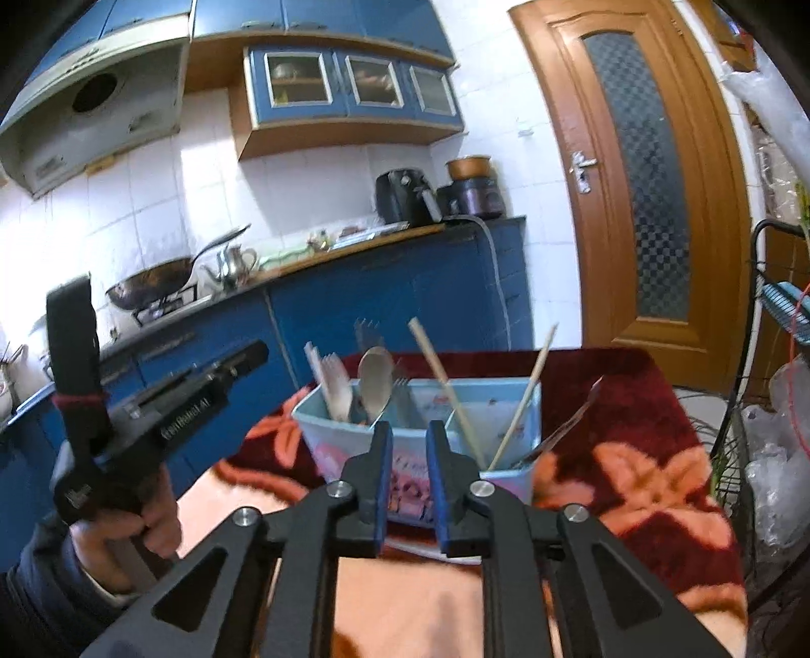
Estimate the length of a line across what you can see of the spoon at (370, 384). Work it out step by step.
True size ≈ 2.9 cm
Edge pixels: (358, 384), (393, 384)
Apparent size = 393 − 358 = 35 px
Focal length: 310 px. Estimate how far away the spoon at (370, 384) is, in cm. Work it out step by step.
Distance from the camera = focal length × true size ÷ apparent size = 310 × 2.9 ÷ 35 = 25.7 cm
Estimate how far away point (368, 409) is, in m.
0.260
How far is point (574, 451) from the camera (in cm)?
25.9
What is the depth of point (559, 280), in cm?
136.4
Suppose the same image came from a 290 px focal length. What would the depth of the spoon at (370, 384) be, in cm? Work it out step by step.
Distance from the camera = focal length × true size ÷ apparent size = 290 × 2.9 ÷ 35 = 24.0 cm
